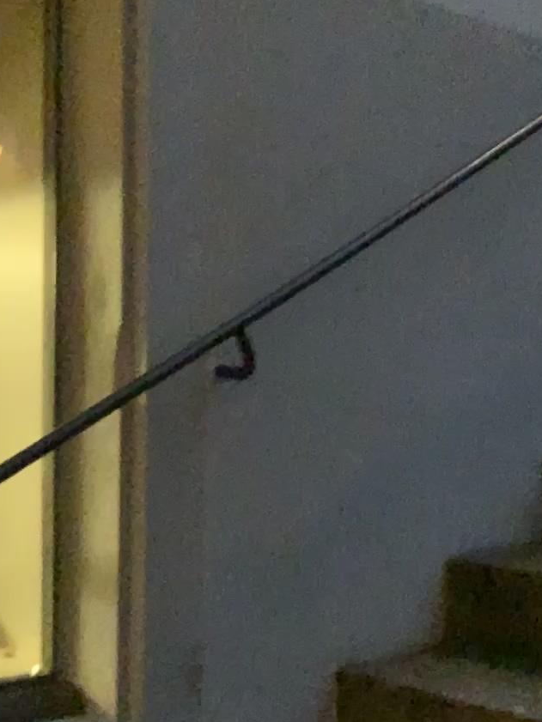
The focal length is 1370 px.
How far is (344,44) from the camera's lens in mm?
2402

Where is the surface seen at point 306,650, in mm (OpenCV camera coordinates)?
(61, 499, 2346)

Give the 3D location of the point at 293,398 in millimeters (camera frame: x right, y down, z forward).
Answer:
(38, 64, 2323)

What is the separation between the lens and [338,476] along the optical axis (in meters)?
2.40

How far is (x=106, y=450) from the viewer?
2178mm

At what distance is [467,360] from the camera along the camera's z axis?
104 inches

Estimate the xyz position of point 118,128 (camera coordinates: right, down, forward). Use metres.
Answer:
(-0.23, -0.36, 2.14)

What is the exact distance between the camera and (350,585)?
2.42 m

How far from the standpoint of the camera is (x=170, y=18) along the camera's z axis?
2.14 metres

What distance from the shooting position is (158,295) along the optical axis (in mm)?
2130

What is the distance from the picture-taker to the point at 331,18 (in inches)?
93.8

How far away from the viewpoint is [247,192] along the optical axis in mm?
2252
